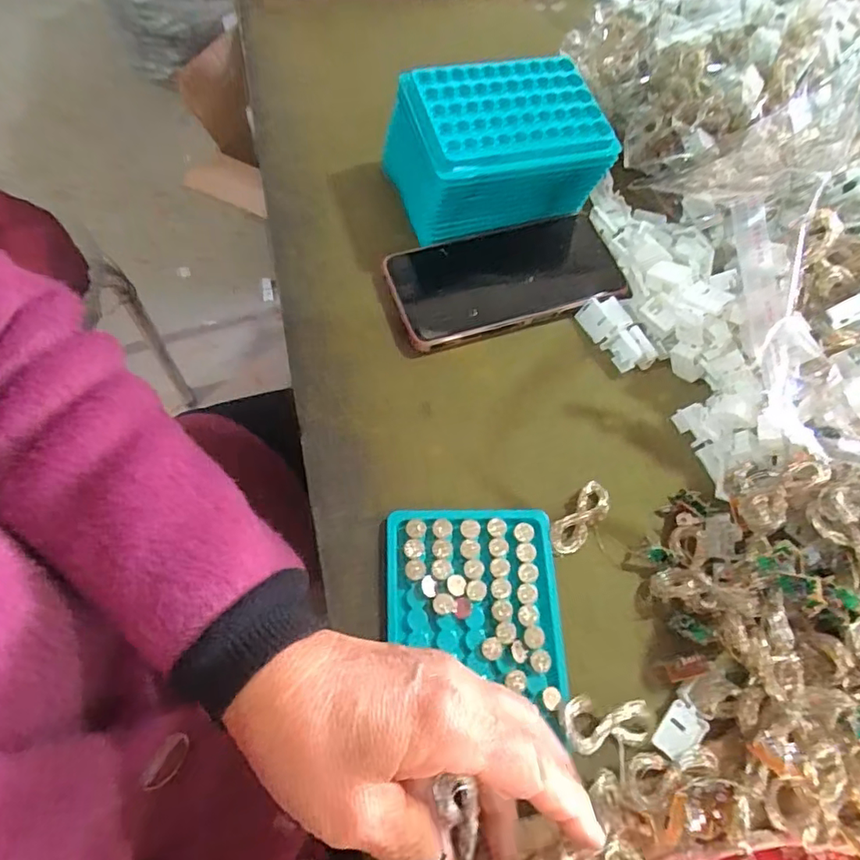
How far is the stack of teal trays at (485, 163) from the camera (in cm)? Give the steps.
Edge pixels: (382, 151), (620, 151)
Physical span ≈ 17.0 cm
Span in the image = 620 - 382 = 238 px
Focal length ≈ 550 px
Distance from the camera = focal length · physical span / span in the image = 550 · 17.0 / 238 = 39.3 cm
